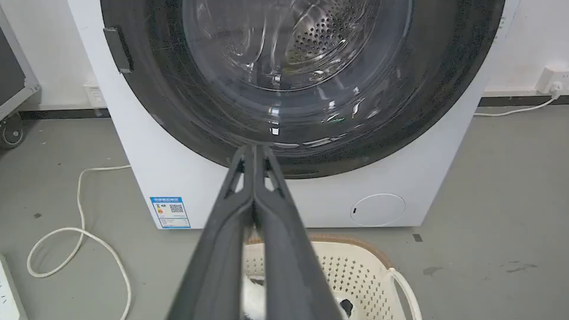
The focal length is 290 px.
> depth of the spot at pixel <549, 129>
100.5 cm or so.
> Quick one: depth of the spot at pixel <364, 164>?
48.2 cm.
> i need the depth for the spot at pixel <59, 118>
About 110.3 cm from the camera.
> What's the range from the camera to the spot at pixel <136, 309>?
It's 56.4 cm away.
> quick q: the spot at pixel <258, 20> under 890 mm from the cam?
Yes
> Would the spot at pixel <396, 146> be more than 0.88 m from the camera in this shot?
No
